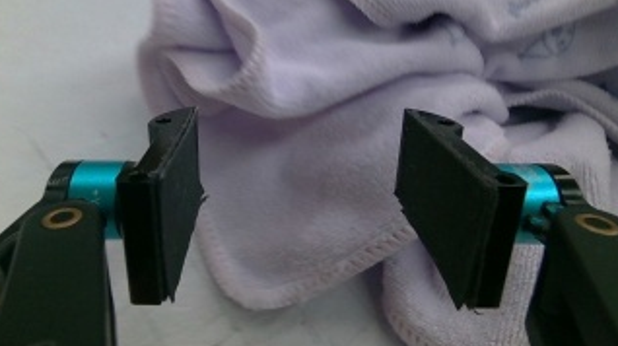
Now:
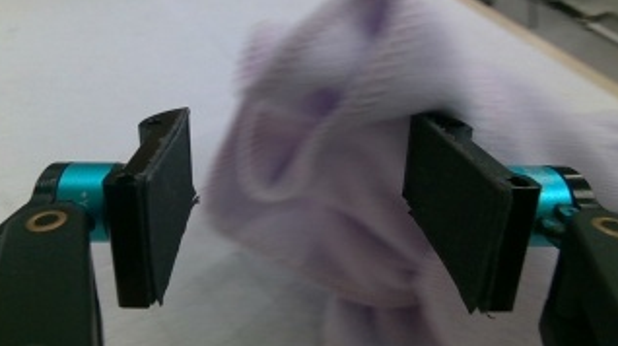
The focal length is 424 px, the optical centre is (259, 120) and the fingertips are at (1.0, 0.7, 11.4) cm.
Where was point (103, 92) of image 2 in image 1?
[135, 40]
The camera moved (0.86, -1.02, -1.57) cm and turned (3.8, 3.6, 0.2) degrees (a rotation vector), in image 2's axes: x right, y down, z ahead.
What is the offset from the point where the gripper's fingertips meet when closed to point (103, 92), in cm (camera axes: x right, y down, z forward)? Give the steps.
In image 1: (135, 40)
Lens distortion: small
Without the rotation = (135, 40) rotated by (-3.8, -3.6, -0.2) degrees = (107, 68)
Parallax in y = 68 - 92 = -24 px
Pixels from centre = 68 - 120 = -52 px
Depth = (focal length × move down - pixels from centre × move ahead) / parallax = (424 × (-1.02) - (-52) × (-1.57)) / (-24) = (-432.48 - 81.64) / (-24) = -514.12 / (-24) = 21.4 cm
Right of the camera = (x - centre x) × depth / focal length = (103 - 259) × 21.4 / 424 = -7.9 cm
Down from the camera = (y - centre y) × depth / focal length = (92 - 120) × 21.4 / 424 = -1.4 cm
Offset = (right, down, depth) - fingertips = (-7.9, -1.4, 21.4) - (1.0, 0.7, 11.4) = (-8.9, -2.1, 10.0) cm
If I closed now, would that point be between the fingertips? no
